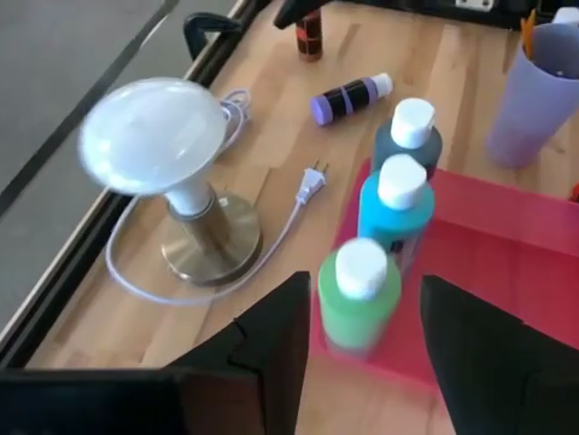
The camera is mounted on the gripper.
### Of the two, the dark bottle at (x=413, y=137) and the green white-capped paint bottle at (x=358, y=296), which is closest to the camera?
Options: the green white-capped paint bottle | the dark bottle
the green white-capped paint bottle

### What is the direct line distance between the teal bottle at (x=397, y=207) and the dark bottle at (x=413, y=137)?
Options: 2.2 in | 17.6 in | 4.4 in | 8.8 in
2.2 in

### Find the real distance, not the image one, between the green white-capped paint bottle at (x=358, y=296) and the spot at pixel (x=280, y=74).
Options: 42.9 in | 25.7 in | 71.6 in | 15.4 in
15.4 in

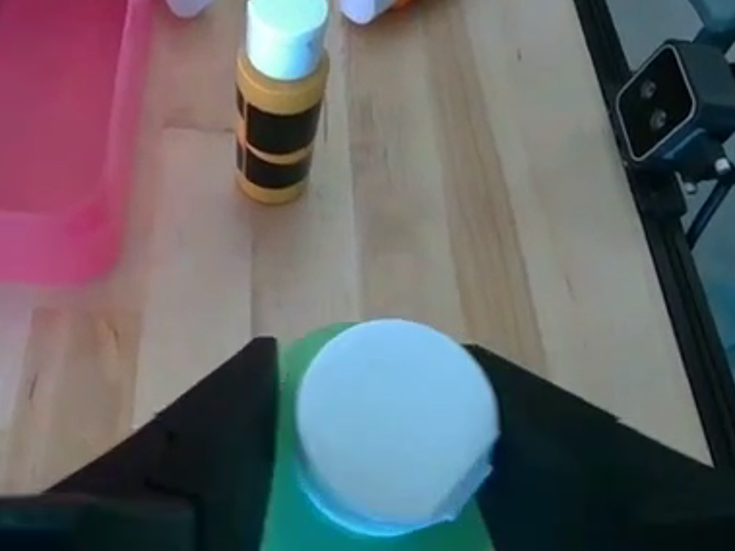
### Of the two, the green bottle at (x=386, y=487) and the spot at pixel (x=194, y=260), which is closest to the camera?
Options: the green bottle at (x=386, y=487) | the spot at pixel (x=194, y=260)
the green bottle at (x=386, y=487)

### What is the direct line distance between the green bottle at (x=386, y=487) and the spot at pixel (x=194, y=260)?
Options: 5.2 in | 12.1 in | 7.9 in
7.9 in

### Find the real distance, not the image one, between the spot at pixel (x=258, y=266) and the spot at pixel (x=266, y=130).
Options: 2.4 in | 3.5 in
2.4 in

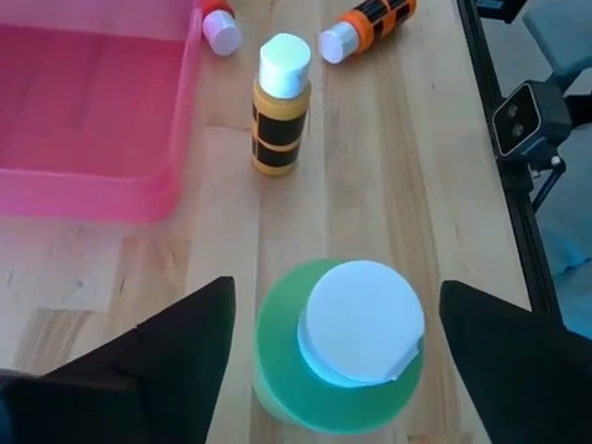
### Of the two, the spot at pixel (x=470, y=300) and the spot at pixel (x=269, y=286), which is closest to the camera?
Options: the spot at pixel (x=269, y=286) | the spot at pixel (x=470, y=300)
the spot at pixel (x=470, y=300)

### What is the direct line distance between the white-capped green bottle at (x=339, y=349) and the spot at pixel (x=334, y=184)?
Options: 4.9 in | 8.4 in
8.4 in

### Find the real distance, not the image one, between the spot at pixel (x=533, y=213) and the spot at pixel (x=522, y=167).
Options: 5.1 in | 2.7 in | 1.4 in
1.4 in

